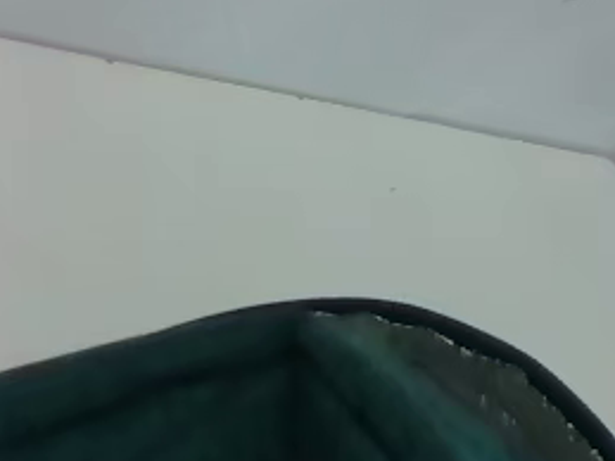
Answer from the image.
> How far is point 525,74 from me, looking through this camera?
75.4 centimeters
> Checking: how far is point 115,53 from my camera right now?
57.0 centimeters
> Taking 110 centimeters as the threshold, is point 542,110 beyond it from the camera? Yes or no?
no
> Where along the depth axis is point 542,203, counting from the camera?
84.7 centimeters
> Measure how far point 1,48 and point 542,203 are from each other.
41.0 centimeters
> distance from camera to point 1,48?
52.3 centimeters
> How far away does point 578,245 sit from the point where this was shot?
85.5 centimeters
